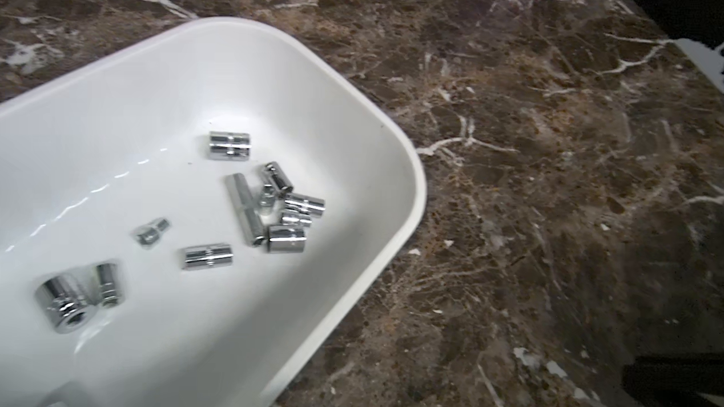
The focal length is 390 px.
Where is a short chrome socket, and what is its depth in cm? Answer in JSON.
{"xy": [60, 294], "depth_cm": 18.3}
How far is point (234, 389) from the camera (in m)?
0.19
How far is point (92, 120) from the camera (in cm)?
19.8
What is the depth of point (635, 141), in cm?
37.4
